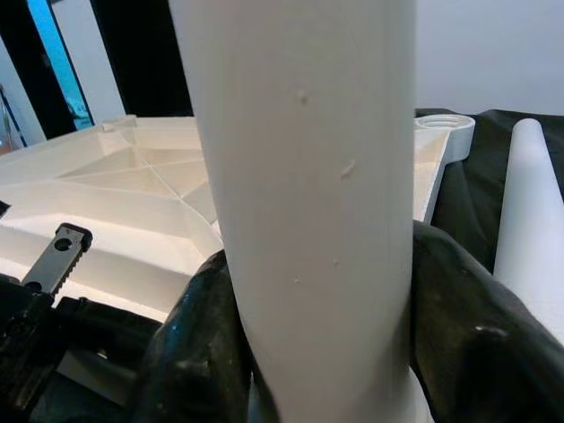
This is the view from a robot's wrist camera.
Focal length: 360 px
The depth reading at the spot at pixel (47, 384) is thirteen centimetres.
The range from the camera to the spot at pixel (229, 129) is six centimetres.
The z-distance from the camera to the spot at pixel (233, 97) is five centimetres.
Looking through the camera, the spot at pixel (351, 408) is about seven centimetres away.
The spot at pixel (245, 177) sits six centimetres from the camera.
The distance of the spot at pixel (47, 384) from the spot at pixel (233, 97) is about thirteen centimetres.
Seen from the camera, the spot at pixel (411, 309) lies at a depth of seven centimetres.
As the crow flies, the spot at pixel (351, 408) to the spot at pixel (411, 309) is two centimetres.
